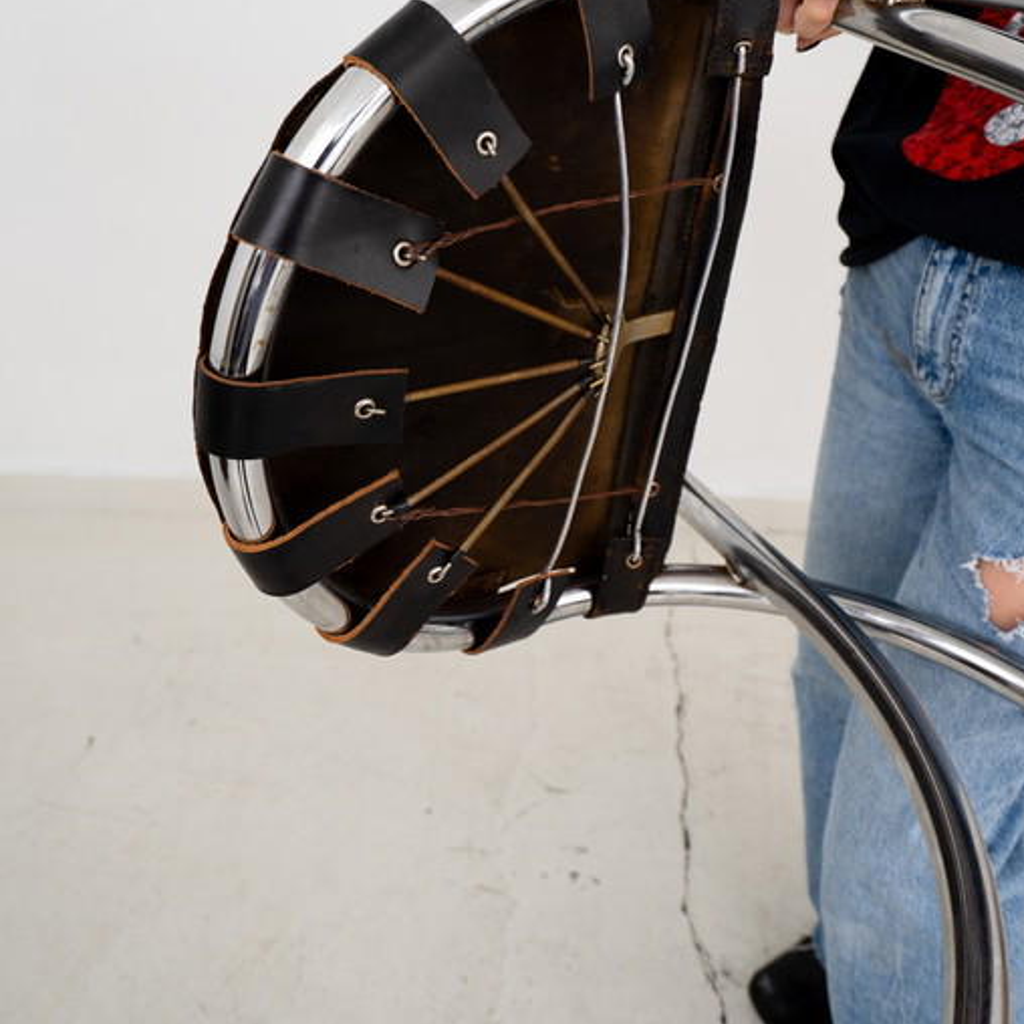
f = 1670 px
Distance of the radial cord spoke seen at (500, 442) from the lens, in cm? 94.7
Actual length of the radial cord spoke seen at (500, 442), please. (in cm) 12.2
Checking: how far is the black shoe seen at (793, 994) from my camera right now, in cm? 163.2
